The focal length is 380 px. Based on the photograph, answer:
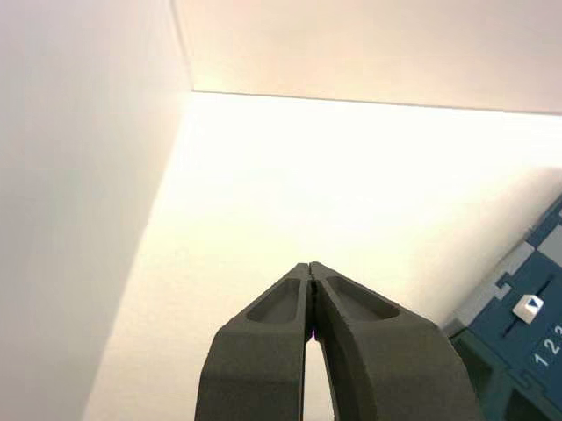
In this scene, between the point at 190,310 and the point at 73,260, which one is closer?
the point at 73,260

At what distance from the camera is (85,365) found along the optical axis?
0.336 meters

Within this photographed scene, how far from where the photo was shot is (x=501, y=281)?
0.298m

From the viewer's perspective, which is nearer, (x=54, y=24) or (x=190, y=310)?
(x=54, y=24)

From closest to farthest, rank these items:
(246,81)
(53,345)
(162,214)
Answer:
(53,345), (162,214), (246,81)

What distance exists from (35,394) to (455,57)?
538mm

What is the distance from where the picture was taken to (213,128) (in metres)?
0.512

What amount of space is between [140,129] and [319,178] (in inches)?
8.24

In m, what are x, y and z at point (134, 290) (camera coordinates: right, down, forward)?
(-0.151, 0.083, 0.395)

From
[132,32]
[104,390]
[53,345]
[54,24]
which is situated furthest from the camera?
[132,32]

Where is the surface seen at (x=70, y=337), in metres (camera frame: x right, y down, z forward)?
(-0.173, 0.105, 0.312)

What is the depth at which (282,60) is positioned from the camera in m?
0.493

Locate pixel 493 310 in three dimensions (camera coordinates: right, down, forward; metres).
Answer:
(0.162, 0.077, 0.286)

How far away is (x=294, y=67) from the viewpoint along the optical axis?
50.0cm

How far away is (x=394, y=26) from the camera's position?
1.431 feet

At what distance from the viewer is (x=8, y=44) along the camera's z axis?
0.229 meters

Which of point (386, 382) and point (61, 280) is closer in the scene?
point (386, 382)

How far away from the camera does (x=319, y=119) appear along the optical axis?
0.516 metres

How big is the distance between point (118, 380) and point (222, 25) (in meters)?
0.408

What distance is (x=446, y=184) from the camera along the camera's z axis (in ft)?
1.484

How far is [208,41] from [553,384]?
493 mm

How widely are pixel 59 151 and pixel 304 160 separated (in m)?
0.276

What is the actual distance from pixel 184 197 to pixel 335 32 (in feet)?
0.873
